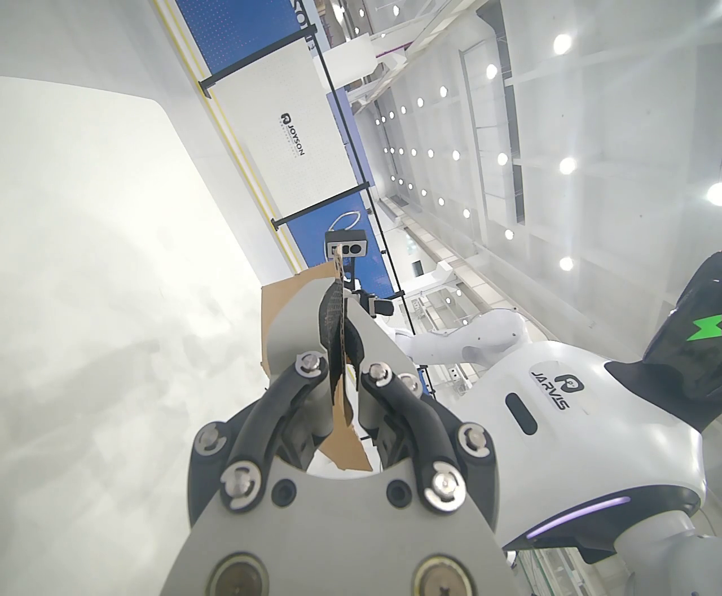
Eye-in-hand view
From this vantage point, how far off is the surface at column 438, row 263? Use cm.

633.2 cm

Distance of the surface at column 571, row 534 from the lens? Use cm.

31.6 cm

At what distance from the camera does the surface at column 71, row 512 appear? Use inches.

7.6 in

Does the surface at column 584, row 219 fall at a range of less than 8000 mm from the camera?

yes

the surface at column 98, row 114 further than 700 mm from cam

no

